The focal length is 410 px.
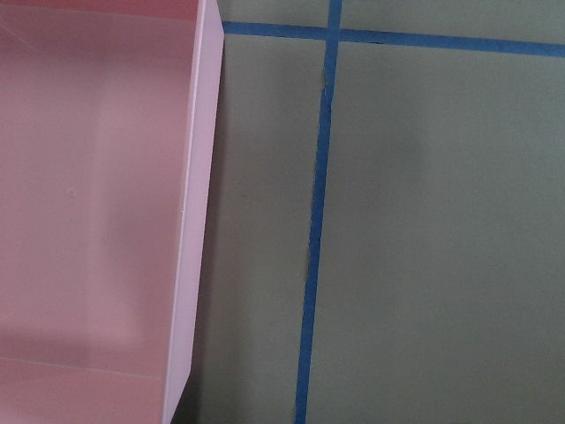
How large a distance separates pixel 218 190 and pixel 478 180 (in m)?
0.22

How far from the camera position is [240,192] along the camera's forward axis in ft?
1.14

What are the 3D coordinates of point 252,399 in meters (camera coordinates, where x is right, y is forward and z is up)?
(-0.028, 0.356, -0.165)

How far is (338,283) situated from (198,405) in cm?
16.3

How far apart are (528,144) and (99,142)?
0.36 meters

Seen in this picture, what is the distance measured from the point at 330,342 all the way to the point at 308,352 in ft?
0.07

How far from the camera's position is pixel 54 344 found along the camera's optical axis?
357 mm

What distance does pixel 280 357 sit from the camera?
354 millimetres

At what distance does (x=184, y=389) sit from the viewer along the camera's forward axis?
14.05 inches

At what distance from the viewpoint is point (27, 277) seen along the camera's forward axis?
1.166 ft

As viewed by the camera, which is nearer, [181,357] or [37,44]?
[181,357]

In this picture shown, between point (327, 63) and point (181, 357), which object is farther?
point (327, 63)

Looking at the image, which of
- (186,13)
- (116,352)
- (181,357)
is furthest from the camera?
(116,352)

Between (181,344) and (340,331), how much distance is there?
13.5 cm

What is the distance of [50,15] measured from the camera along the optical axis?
0.35m

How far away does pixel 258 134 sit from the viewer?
0.35 meters

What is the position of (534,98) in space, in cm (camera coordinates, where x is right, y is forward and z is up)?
(20.8, 33.8, 9.3)

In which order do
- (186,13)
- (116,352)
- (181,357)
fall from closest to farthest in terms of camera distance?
(181,357)
(186,13)
(116,352)

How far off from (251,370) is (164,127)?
22.2cm

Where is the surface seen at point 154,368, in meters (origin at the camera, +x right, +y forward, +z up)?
(-0.112, 0.356, -0.138)

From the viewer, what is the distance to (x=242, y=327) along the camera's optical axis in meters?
0.35

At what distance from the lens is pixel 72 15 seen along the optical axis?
1.131ft
